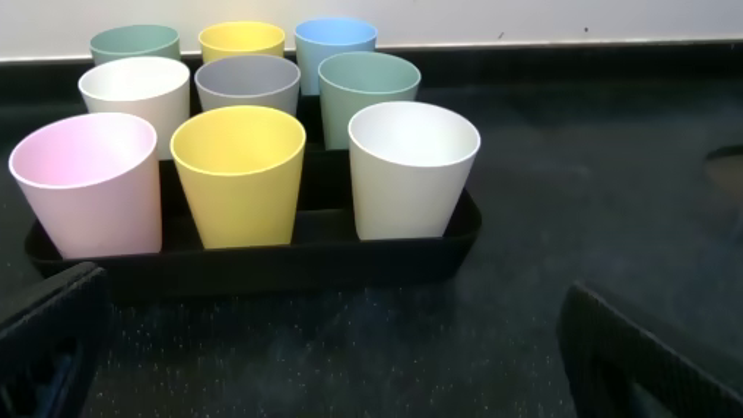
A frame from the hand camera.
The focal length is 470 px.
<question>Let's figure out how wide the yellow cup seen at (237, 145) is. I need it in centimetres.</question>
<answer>A grasp on the yellow cup seen at (237, 145) requires a jaw opening of about 6.4 centimetres.</answer>
